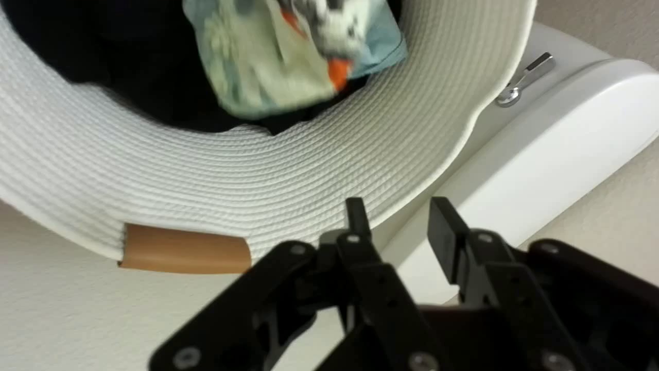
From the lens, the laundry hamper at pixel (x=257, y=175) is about 18 in away.
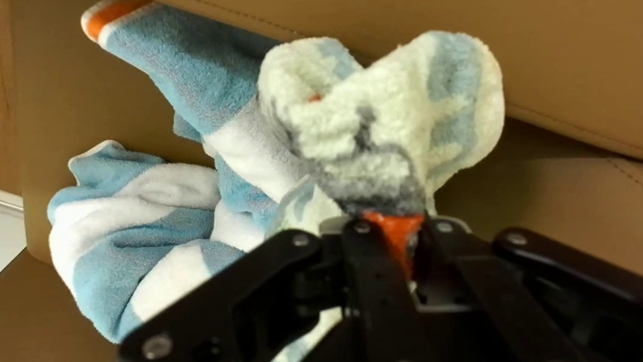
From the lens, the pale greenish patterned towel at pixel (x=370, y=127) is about 5 in away.
